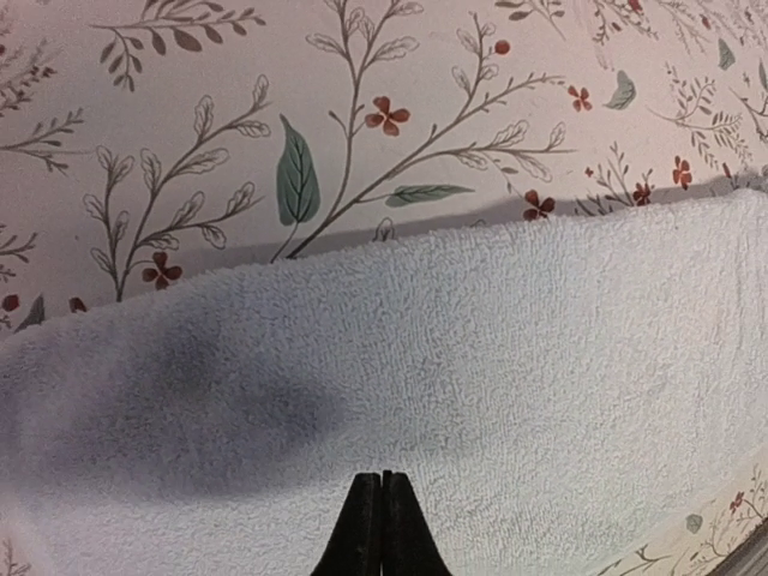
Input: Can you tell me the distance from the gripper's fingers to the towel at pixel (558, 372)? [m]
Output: approx. 0.08 m
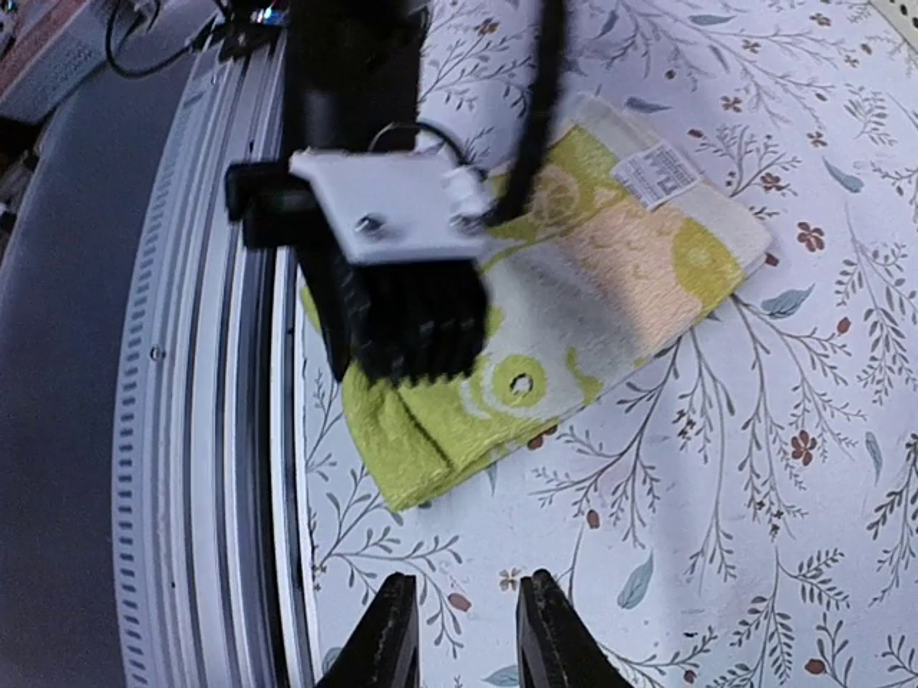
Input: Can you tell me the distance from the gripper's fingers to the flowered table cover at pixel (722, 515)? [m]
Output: approx. 0.14 m
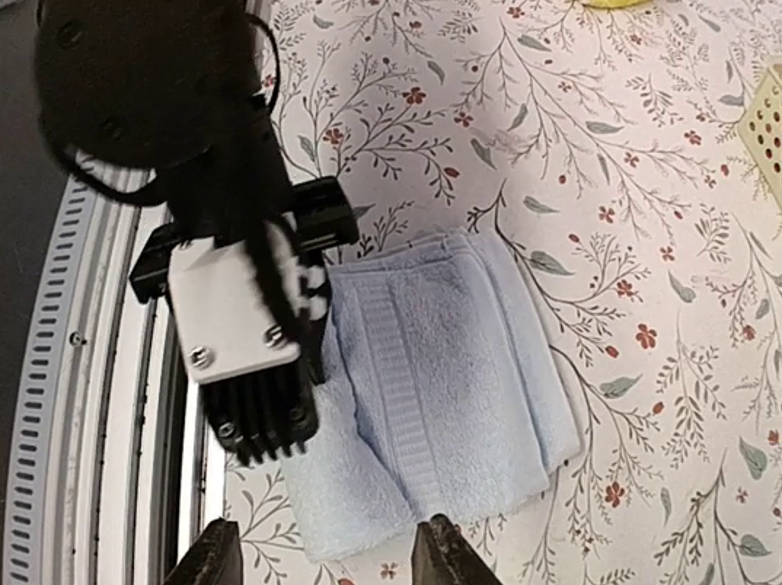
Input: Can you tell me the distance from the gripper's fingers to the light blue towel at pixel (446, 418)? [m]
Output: approx. 0.20 m
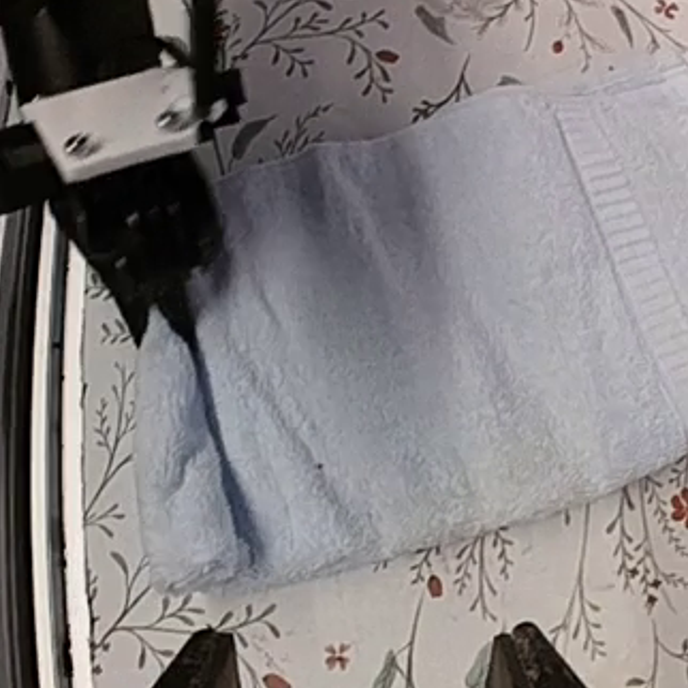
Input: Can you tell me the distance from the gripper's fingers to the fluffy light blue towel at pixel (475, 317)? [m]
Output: approx. 0.21 m
